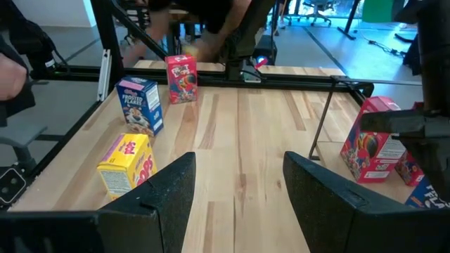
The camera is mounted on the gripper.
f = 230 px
Determine whether the blue box at pixel [424, 199] is within 14 cm of the end-effector fingertips. no
How far to the left or right of where the gripper is pointing is the yellow box at pixel [127, 166]? 13 cm left
How much distance separates the camera from the yellow box at pixel [127, 166]? 29 cm
Along the gripper frame's vertical axis, how far is the yellow box at pixel [127, 166] from where the gripper points? 9 cm down
